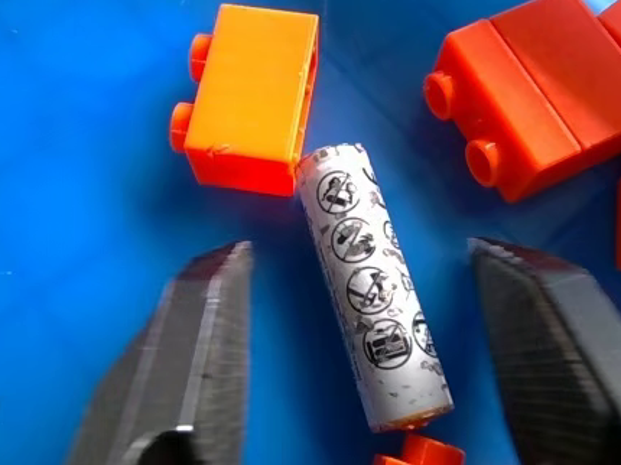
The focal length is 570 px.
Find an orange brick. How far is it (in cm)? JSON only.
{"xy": [254, 96], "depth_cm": 10.0}
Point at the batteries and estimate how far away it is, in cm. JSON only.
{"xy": [373, 292], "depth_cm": 9.2}
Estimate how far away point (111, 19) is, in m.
0.13
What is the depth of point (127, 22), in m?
0.13
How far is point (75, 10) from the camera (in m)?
0.13
